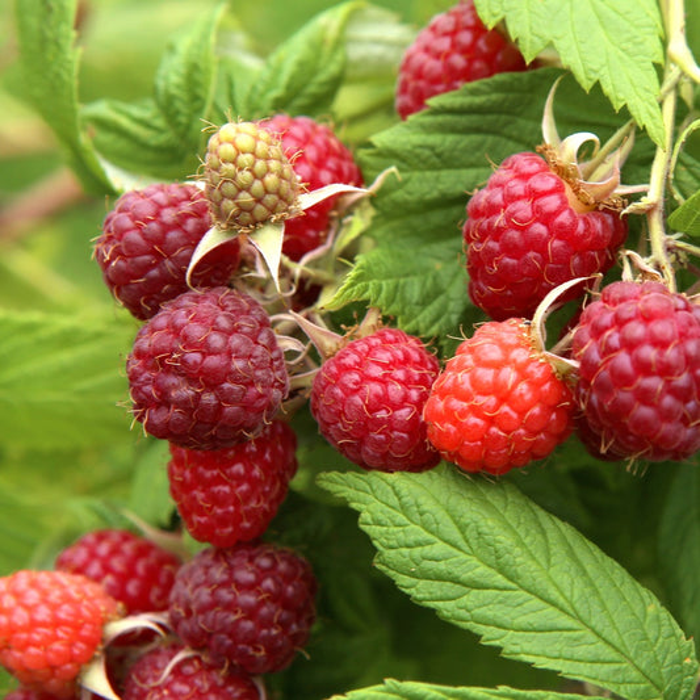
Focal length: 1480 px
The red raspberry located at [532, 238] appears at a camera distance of 18.2 centimetres.
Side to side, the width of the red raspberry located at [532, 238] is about 1.8 centimetres.
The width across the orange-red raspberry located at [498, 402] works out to 1.9 centimetres.
